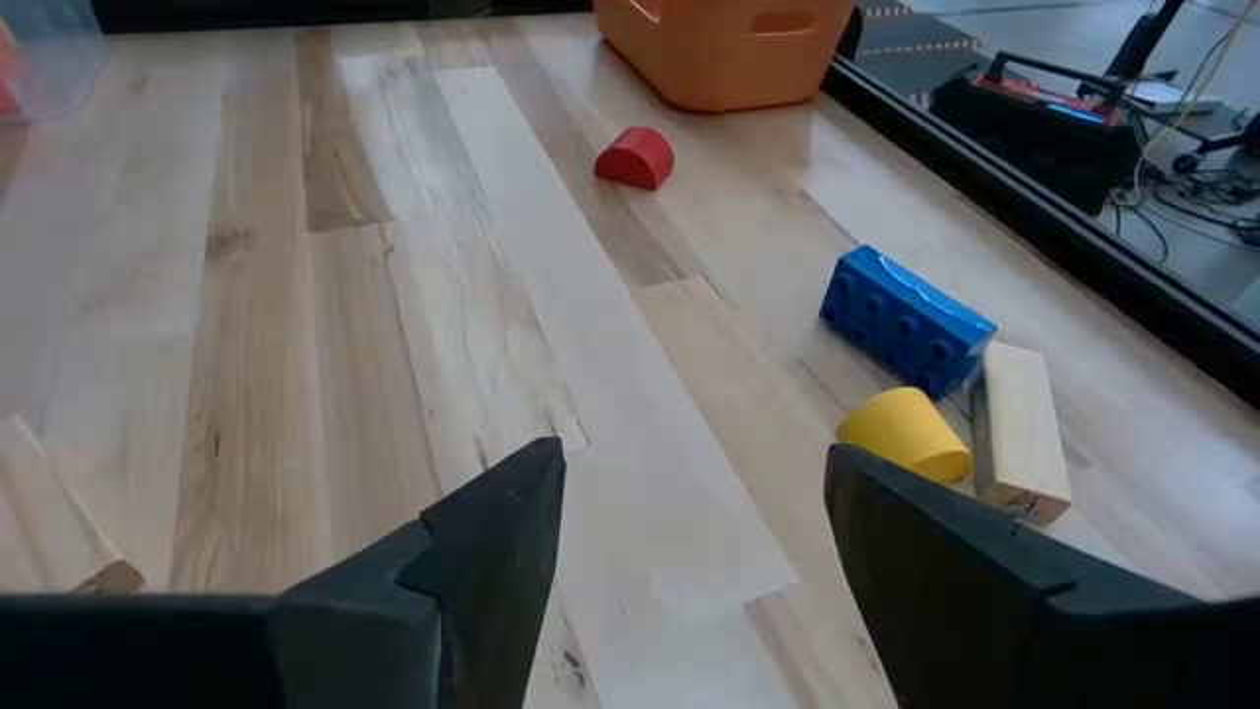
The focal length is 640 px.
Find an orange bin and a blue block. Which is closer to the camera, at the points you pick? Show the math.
Orange bin: at (729, 56), depth ≈ 39.4 cm
Blue block: at (926, 335), depth ≈ 24.7 cm
Comparison: 24.7 < 39.4
Answer: blue block
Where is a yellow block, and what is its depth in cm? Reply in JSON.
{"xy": [898, 426], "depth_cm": 22.2}
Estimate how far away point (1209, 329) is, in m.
0.281
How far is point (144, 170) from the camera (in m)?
0.331
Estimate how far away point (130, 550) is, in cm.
18.7
